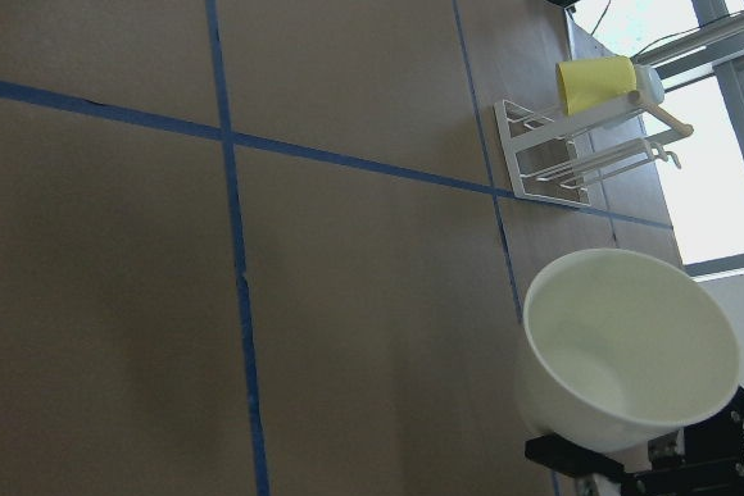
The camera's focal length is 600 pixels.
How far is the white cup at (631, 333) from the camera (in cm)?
39.4
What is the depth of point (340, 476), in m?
0.429
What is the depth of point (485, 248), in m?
0.675
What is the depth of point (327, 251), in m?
0.482
